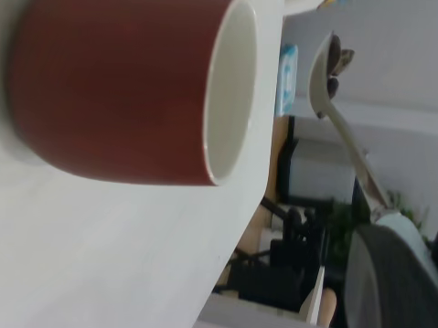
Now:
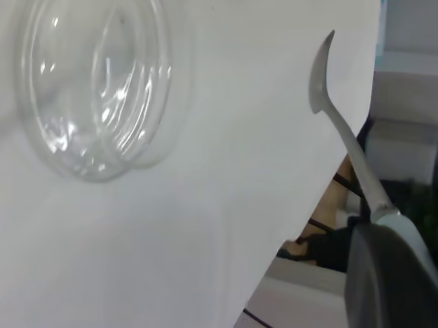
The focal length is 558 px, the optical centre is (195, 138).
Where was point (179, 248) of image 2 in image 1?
out of view
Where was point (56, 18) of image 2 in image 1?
out of view
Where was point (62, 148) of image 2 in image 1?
out of view
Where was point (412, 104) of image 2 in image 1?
[333, 126]
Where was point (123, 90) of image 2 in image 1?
out of view
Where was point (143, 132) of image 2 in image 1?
out of view
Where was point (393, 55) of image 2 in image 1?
[304, 100]
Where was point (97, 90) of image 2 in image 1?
out of view
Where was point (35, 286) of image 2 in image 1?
out of view
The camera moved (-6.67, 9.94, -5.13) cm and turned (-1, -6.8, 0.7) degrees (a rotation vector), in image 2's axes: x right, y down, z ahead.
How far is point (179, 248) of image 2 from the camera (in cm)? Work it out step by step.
Same point in image 1: out of view, so can't triangulate
Depth by eye ≈ 31.4 cm
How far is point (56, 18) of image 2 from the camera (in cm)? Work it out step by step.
Same point in image 1: out of view, so can't triangulate
Depth by eye ≈ 19.3 cm
